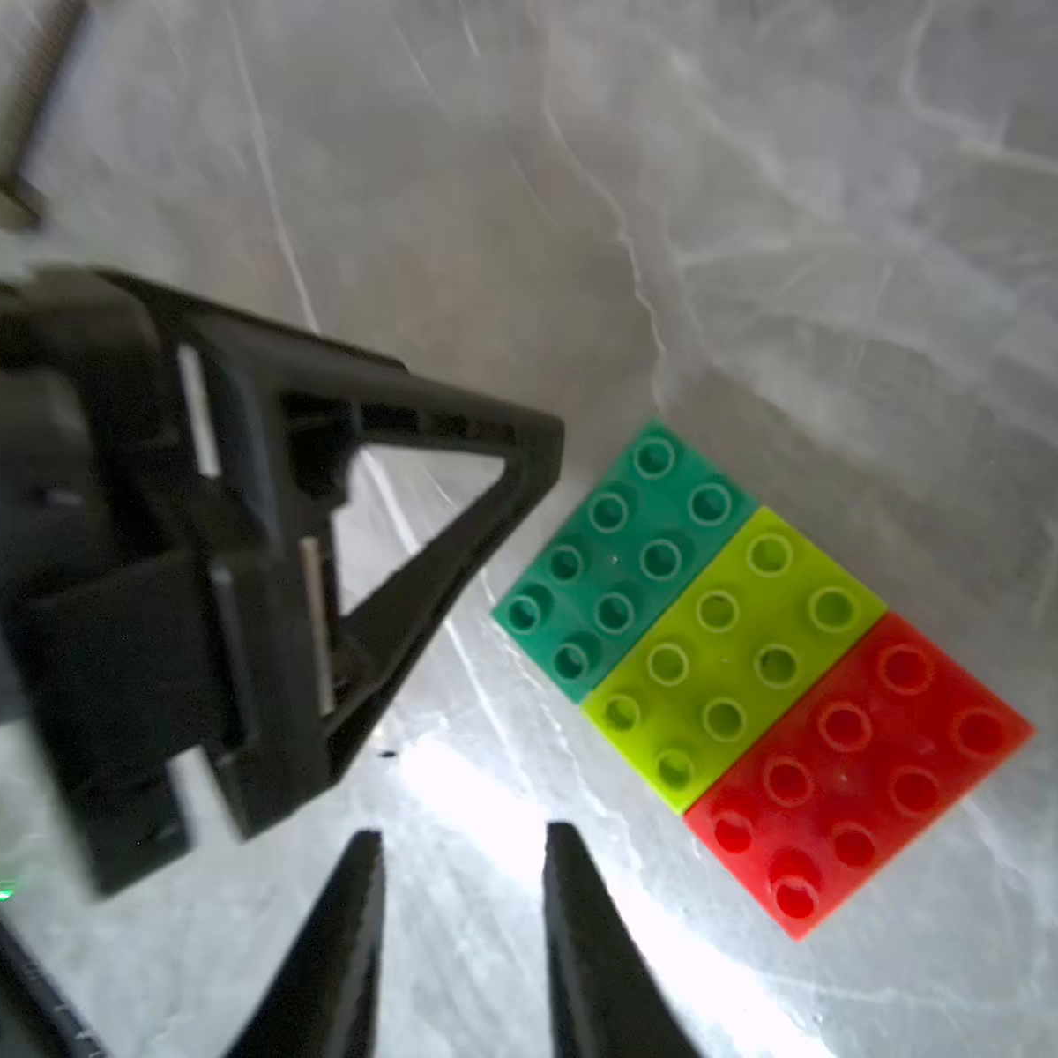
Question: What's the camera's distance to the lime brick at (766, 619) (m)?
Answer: ~0.13 m

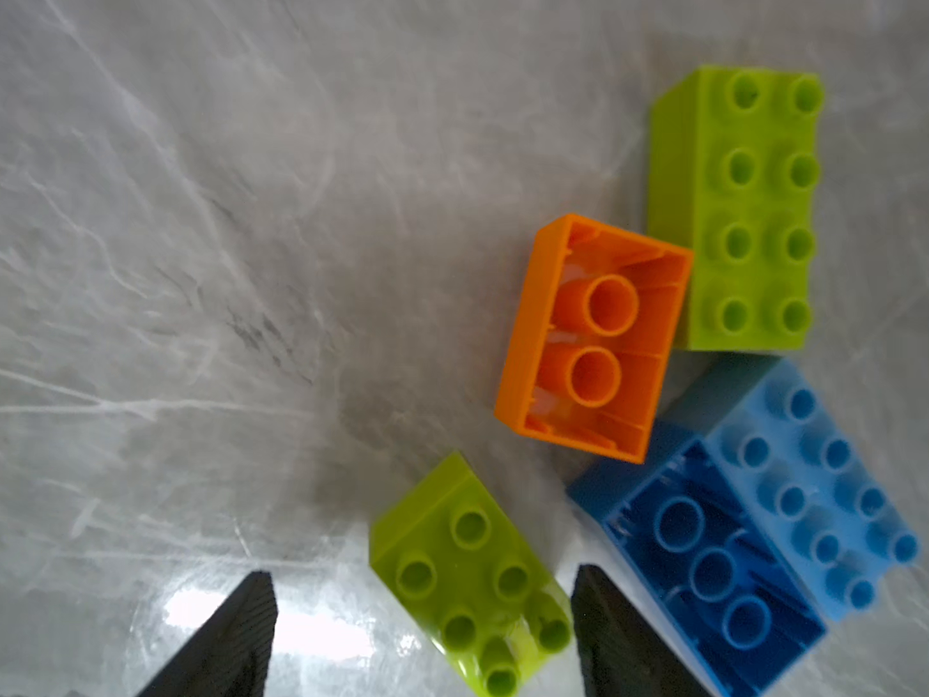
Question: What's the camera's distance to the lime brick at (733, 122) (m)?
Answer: ~0.10 m

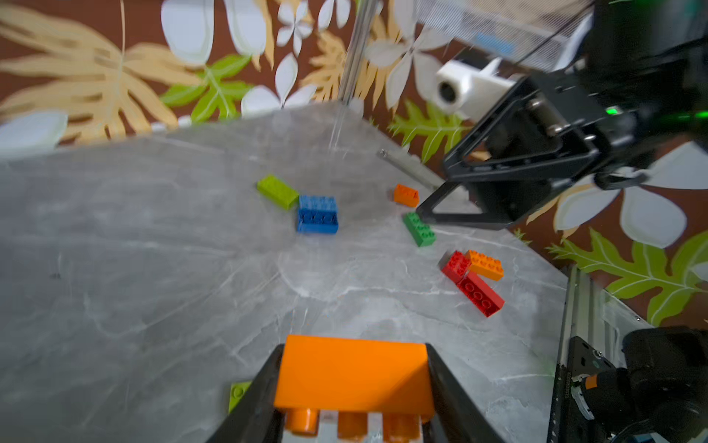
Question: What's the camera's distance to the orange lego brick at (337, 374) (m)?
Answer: ~0.08 m

